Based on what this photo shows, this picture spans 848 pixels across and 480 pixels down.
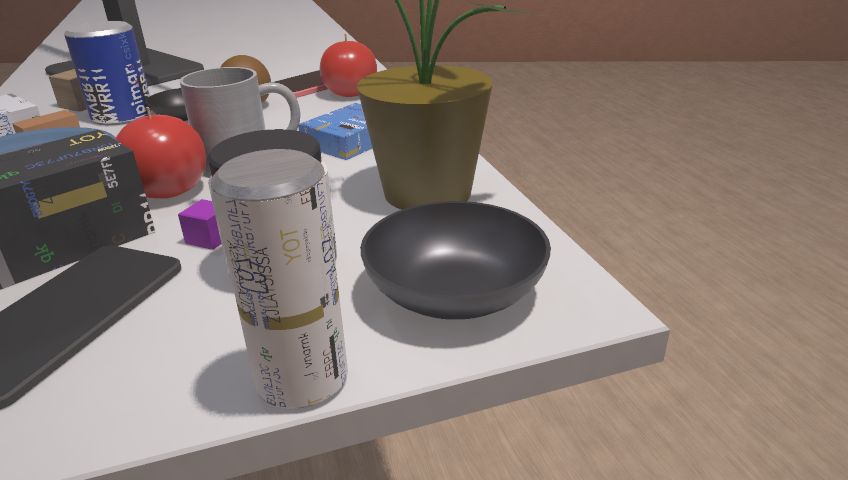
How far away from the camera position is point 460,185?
532 millimetres

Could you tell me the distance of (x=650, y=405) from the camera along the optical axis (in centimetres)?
128.6

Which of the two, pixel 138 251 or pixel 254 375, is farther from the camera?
pixel 138 251

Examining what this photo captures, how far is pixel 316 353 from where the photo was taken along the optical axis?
0.323m

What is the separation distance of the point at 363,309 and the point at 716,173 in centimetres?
216.5

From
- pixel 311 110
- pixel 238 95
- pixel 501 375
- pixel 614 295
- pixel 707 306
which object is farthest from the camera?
pixel 707 306

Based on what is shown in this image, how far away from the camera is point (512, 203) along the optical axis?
54.8 cm

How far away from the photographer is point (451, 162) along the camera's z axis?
1.672 feet

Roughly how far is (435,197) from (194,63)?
2.056ft

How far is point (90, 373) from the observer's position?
37.1 centimetres

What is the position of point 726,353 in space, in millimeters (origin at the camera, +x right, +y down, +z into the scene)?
(690, 259, 1417)

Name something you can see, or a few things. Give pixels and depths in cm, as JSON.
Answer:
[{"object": "block", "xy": [48, 121], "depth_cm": 72.6}, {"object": "can", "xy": [283, 273], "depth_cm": 29.3}]

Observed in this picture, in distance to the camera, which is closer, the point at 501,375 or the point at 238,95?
the point at 501,375

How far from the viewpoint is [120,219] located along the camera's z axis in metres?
0.495

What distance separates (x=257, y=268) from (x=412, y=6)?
3.577 m

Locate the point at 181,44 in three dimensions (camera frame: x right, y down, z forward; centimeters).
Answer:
(-44.4, -35.8, 113.9)

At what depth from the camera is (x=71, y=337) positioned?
388mm

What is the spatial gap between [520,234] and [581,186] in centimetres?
182.5
